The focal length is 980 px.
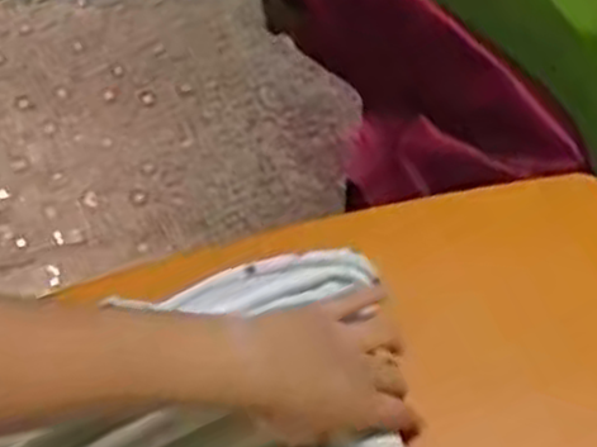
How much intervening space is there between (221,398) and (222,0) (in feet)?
2.18

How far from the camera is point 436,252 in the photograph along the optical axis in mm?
725

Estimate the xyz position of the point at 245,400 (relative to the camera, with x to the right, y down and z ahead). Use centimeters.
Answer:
(-2.5, 8.2, 46.1)

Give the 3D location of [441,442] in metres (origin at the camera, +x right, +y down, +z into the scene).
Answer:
(0.107, 0.166, 0.773)

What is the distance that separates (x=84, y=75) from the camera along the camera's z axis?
2.912ft

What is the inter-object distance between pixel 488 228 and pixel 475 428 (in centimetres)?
16.1

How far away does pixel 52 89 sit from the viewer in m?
0.87

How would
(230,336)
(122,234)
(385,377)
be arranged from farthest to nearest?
(122,234), (385,377), (230,336)

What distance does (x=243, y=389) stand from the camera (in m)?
0.45

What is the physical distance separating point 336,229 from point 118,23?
1.199 ft

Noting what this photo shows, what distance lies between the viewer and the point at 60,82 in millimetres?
873

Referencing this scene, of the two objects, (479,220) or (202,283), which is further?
(479,220)

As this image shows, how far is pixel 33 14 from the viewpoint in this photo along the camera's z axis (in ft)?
2.96

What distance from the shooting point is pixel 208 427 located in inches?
22.41

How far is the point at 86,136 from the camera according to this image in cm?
85.8

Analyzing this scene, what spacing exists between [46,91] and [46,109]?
0.02 meters

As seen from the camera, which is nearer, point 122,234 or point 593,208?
point 593,208

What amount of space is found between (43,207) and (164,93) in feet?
0.56

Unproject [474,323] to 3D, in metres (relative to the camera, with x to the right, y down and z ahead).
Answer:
(0.130, 0.074, 0.756)

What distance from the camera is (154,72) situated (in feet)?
3.01

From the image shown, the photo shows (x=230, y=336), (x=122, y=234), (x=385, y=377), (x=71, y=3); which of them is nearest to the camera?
(x=230, y=336)

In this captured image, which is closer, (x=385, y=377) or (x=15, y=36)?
(x=385, y=377)

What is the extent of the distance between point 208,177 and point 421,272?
0.894 ft
